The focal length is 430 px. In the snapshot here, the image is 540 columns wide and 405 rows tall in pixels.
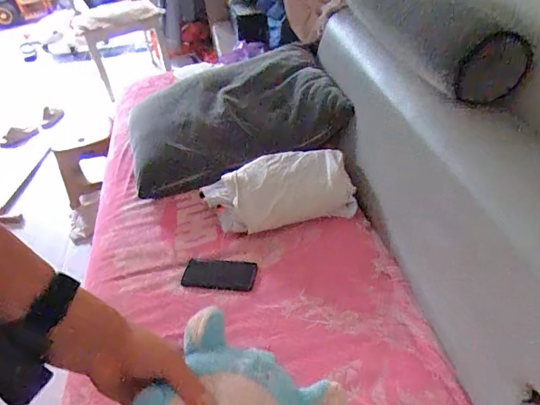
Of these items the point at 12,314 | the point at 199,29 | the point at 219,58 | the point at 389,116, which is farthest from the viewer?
the point at 199,29

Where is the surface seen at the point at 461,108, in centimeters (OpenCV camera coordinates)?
(43.7, -21.4, 95.3)

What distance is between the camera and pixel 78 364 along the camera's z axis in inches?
15.81

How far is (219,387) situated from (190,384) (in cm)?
2.7

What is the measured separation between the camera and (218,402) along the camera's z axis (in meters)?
0.40

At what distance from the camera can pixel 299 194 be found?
1.03m

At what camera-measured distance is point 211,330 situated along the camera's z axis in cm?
46.1

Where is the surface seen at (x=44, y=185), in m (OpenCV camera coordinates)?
(-0.864, -0.066, 1.655)

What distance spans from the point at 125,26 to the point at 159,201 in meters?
1.54

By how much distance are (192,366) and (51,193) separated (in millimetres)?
1474

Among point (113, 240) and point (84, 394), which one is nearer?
point (84, 394)

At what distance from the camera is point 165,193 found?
112.6cm

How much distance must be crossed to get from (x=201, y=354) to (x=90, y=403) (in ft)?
1.45

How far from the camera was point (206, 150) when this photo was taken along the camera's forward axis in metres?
1.18

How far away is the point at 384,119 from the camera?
111.5 cm

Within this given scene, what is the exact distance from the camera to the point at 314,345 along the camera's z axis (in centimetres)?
79.8

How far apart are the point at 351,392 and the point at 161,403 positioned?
1.393 feet

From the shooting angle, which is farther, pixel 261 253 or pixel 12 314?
pixel 261 253

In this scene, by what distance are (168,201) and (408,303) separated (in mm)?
627

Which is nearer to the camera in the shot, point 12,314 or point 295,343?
point 12,314

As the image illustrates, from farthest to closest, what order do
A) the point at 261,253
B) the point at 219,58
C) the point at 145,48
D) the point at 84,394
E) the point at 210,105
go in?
the point at 145,48
the point at 219,58
the point at 210,105
the point at 261,253
the point at 84,394

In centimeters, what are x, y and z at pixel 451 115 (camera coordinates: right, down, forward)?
(43.3, -20.7, 99.8)

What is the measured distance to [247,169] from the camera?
102.3cm
